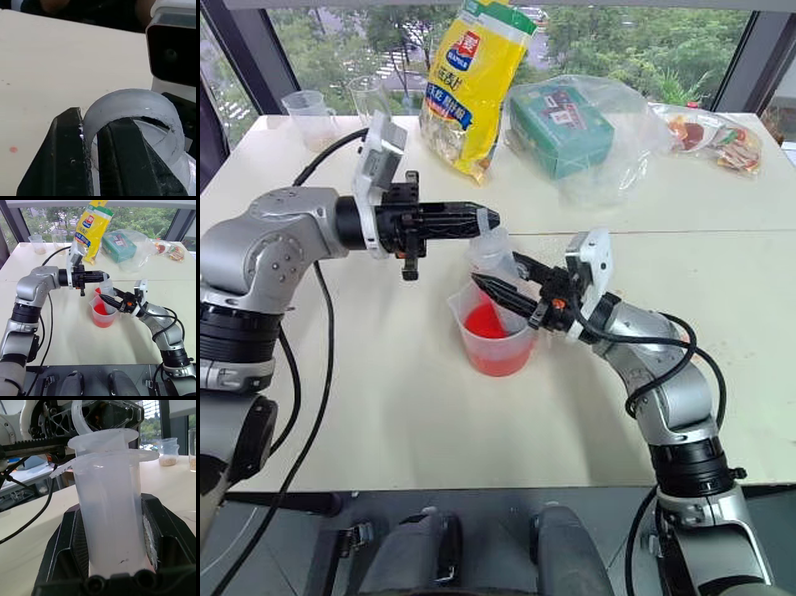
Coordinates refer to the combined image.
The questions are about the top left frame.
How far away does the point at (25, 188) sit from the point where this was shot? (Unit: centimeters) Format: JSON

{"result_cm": 6.8}

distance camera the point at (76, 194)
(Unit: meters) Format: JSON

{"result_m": 0.063}

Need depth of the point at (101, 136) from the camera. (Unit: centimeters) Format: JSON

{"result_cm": 8.3}

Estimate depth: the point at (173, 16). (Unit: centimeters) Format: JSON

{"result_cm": 16.1}

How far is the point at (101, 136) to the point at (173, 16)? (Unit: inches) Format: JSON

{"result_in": 3.9}

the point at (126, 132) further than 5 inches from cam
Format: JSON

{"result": false}

